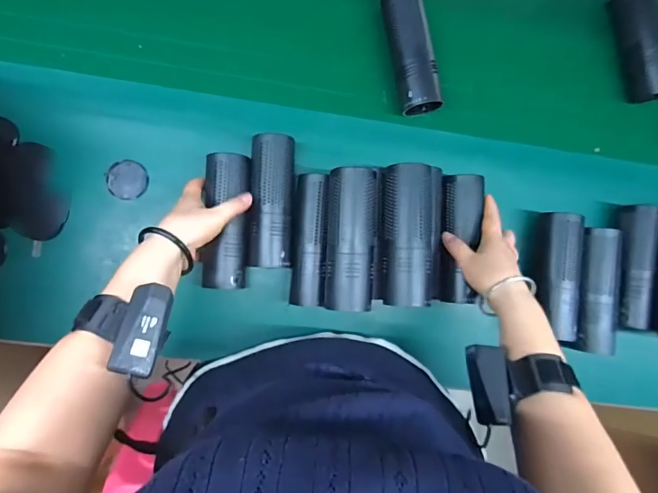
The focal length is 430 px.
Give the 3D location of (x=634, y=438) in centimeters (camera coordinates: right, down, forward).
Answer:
(77.2, 48.6, 114.2)

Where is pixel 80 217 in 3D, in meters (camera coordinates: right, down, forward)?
(-0.320, -0.037, 0.534)

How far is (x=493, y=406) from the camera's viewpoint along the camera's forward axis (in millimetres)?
400

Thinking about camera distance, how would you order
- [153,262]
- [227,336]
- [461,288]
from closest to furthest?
[153,262], [461,288], [227,336]

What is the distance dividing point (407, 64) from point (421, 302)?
30.8cm

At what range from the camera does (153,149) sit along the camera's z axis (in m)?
0.59

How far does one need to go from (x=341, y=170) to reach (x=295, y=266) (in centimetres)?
13.1

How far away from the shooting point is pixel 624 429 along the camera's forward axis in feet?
3.80

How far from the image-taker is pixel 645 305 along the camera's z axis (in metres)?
0.58

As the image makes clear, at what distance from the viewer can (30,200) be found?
0.52 meters

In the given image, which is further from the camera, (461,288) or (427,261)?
(461,288)

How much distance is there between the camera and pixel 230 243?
0.51 metres

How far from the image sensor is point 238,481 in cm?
19.6

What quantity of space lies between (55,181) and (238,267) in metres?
0.26

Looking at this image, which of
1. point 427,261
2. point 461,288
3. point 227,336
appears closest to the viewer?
point 427,261

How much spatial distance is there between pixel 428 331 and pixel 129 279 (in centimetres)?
39.9

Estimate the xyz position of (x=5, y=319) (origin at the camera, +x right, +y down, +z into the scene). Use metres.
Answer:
(-0.403, 0.091, 0.517)

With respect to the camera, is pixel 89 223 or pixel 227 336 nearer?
pixel 89 223

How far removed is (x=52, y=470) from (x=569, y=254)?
0.59 metres

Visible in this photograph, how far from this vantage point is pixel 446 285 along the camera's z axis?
0.55 meters

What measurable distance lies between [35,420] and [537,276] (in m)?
0.58

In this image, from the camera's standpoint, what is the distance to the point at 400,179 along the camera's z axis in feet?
1.62

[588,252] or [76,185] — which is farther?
[588,252]
